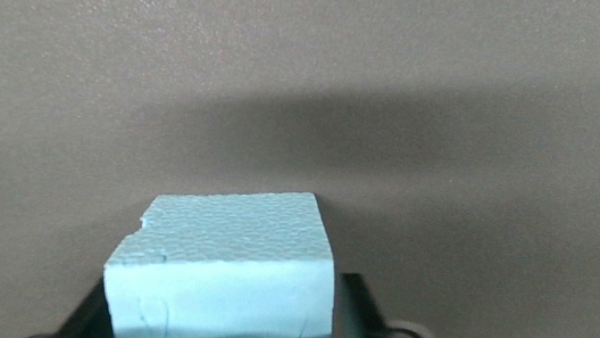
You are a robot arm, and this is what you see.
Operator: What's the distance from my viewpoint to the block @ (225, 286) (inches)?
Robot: Maybe 4.1in.
